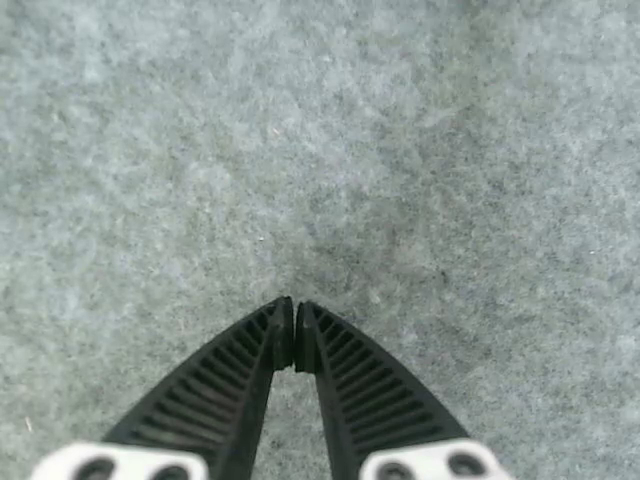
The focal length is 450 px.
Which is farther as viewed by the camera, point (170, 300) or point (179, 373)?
point (170, 300)

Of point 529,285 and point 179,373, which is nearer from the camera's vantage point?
point 179,373

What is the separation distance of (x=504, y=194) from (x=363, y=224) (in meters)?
0.05

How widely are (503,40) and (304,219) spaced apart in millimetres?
86

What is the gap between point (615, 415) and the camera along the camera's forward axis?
15.8 centimetres

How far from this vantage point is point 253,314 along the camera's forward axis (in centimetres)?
11.7

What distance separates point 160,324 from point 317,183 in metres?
0.06

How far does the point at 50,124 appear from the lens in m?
0.13

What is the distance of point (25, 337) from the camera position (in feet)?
0.42

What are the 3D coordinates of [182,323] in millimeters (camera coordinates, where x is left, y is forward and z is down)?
(44, 135, 25)

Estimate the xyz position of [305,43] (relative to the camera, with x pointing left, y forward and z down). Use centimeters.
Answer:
(0.7, 13.7, -6.0)

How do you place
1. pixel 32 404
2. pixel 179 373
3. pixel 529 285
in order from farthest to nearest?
pixel 529 285
pixel 32 404
pixel 179 373

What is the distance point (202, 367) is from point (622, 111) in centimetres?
15.5

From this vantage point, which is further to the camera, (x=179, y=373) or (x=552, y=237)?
(x=552, y=237)

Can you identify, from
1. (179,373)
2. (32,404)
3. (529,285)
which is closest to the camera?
(179,373)

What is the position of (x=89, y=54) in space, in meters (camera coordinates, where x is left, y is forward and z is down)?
(0.068, 0.128, -0.053)

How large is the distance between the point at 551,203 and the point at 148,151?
0.424ft

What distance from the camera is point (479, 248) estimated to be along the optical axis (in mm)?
148

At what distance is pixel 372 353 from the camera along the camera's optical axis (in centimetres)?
10.6

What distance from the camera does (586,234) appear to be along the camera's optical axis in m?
0.15

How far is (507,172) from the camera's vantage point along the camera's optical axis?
0.15 metres

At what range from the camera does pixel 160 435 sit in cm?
7.8

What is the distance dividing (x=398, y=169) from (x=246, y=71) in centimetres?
5.5
